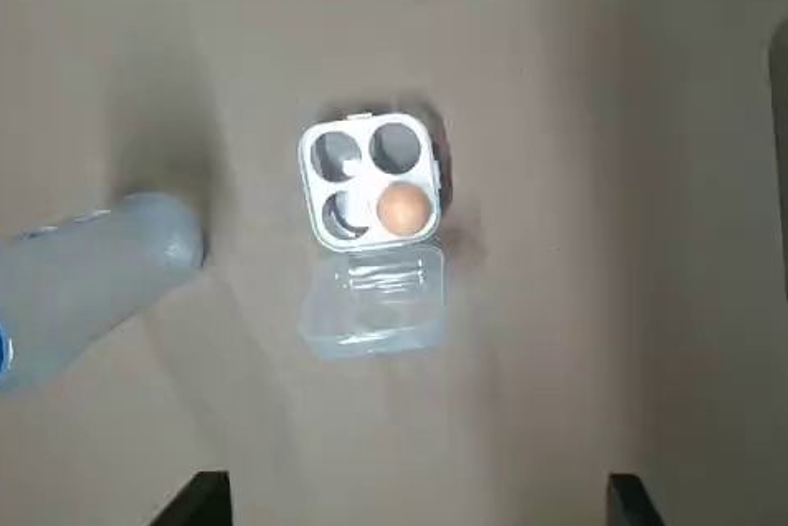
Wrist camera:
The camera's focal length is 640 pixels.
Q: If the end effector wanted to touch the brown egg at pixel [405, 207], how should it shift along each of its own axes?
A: 3.6 cm to the left / 6.0 cm up / 33.7 cm forward
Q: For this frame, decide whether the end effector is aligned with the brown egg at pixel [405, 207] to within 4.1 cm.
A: No
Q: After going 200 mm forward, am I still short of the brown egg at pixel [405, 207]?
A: Yes
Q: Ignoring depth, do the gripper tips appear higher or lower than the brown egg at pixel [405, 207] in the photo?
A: Lower
